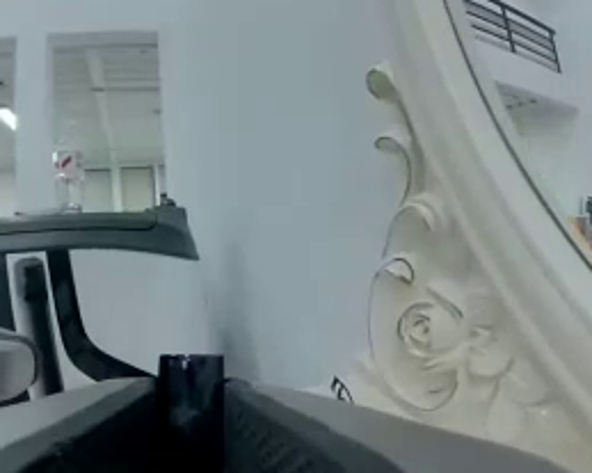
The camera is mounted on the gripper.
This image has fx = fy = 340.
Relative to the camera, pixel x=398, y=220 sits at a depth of thirty-three centimetres.
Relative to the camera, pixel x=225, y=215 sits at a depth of ninety-six centimetres.
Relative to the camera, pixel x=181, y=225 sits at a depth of seventy-one centimetres.
